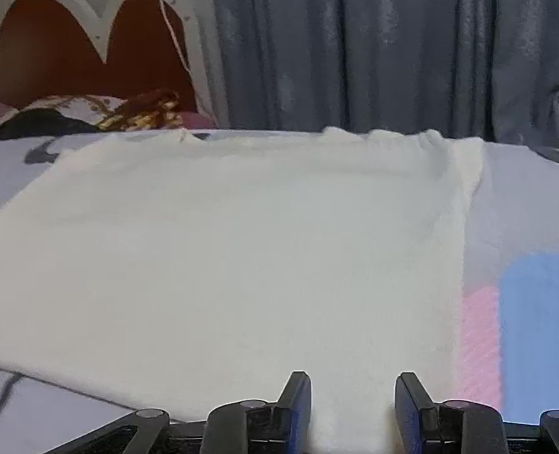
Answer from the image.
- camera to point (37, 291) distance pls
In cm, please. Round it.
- Around 28 centimetres
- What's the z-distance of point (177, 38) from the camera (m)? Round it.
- Around 1.33 metres
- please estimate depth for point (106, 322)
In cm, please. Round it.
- Around 25 centimetres
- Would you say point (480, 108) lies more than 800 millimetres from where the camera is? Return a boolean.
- True
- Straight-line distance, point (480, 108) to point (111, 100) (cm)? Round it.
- Around 109 centimetres
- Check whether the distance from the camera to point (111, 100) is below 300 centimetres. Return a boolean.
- True
